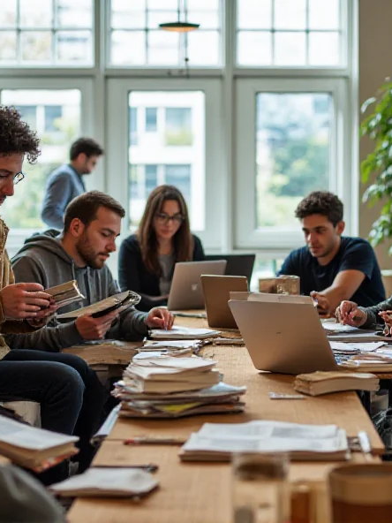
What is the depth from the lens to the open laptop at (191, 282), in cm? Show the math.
Edges: (173, 273), (224, 273)
Real span parallel to the image plane ≈ 24.2 cm
Span in pixels = 224 − 173 = 51 px
Focal length ≈ 920 px
Distance from the camera = focal length × real span ÷ span in pixels = 920 × 24.2 ÷ 51 = 436.5 cm
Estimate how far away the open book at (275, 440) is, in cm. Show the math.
Edges: (186, 441), (347, 440)
Real span parallel to the image plane ≈ 32.8 cm
Span in pixels = √((347 − 186)² + (441 − 440)²) = 161 px
Distance from the camera = focal length × real span ÷ span in pixels = 920 × 32.8 ÷ 161 = 187.4 cm
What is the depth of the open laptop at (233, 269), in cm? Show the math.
Edges: (204, 257), (253, 268)
Real span parallel to the image plane ≈ 25.3 cm
Span in pixels = √((253 − 204)² + (268 − 257)²) = 50 px
Distance from the camera = focal length × real span ÷ span in pixels = 920 × 25.3 ÷ 50 = 465.5 cm
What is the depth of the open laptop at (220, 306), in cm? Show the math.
Edges: (224, 275), (224, 328)
Real span parallel to the image plane ≈ 21.4 cm
Span in pixels = 328 − 275 = 53 px
Distance from the camera = focal length × real span ÷ span in pixels = 920 × 21.4 ÷ 53 = 371.5 cm
